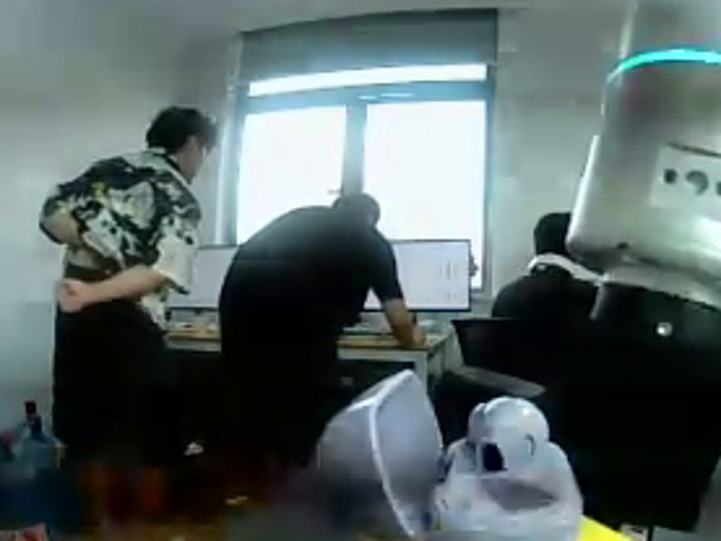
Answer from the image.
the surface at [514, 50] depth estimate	285.5 cm
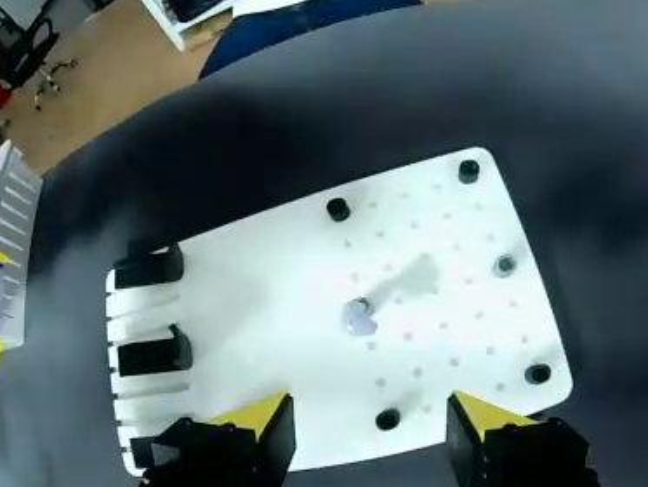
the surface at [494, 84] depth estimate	23.4 cm
